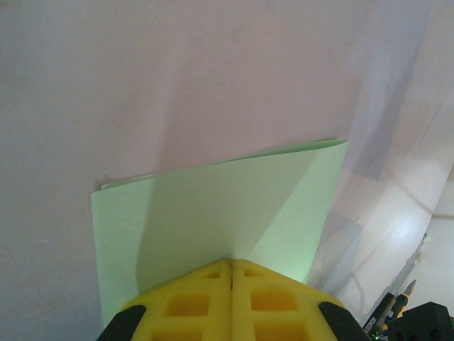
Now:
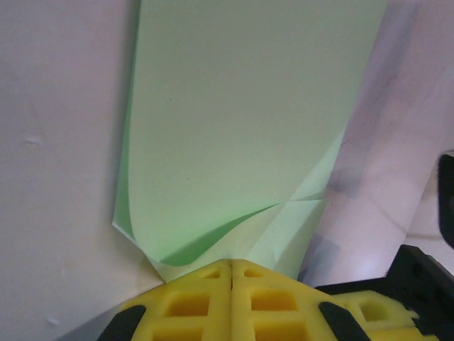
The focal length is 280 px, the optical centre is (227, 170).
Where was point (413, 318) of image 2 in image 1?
out of view
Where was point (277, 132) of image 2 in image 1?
hidden
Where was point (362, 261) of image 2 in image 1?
[372, 277]
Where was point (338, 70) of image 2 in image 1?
[307, 209]
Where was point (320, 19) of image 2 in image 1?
[279, 200]
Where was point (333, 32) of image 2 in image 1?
[296, 195]
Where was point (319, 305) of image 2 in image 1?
on the gripper
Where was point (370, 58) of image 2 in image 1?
[344, 171]
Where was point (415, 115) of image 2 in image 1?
[418, 148]
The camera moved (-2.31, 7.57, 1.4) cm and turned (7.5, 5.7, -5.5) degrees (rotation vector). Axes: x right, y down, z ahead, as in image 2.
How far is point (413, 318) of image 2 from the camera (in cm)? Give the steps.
In image 1: out of view, so can't triangulate
Depth by eye ~ 10.5 cm
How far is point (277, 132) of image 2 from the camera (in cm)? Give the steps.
In image 1: hidden, so can't triangulate
Depth by eye ~ 9.2 cm
